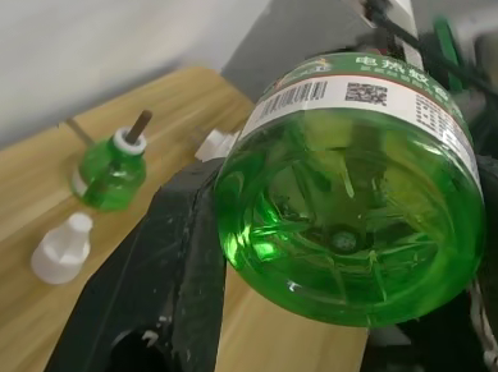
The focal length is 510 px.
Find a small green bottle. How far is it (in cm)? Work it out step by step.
Pixel: (109, 175)
Opposite edges: (96, 143), (145, 176)
Size in the image = √((145 - 96)² + (176 - 143)²) = 59 px
Physical size ≈ 4.0 cm
Depth = focal length × physical size / size in the image = 510 × 4.0 / 59 = 34.6 cm
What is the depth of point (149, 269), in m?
0.064
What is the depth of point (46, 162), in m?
0.348
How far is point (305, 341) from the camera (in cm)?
36.3
